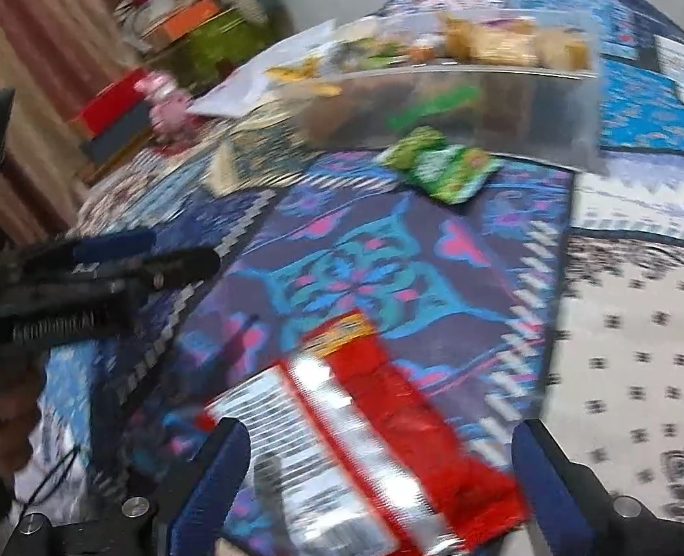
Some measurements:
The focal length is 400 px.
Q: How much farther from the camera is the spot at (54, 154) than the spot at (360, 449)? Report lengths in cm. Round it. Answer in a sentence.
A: My estimate is 127 cm.
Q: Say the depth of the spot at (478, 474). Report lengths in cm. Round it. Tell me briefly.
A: Around 11 cm.
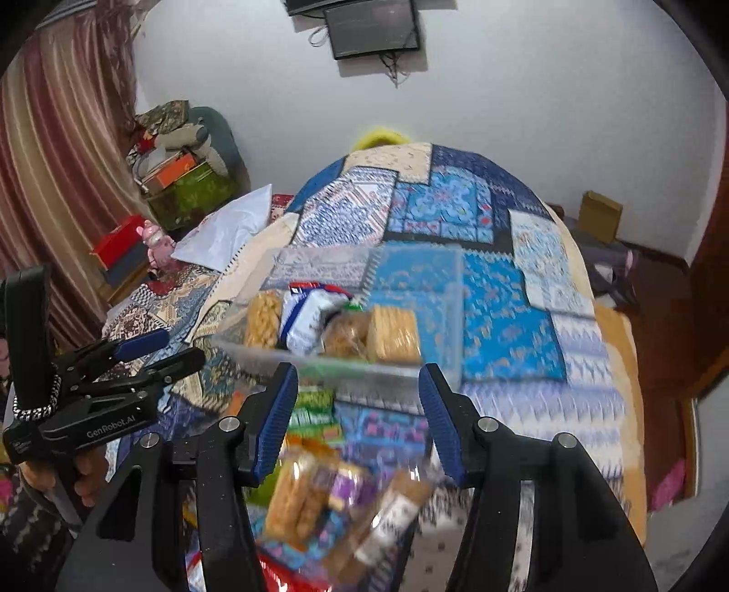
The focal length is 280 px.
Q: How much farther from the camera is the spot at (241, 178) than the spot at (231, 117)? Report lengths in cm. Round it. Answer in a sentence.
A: My estimate is 29 cm.
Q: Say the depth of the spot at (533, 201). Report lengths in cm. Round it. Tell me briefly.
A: Around 51 cm.
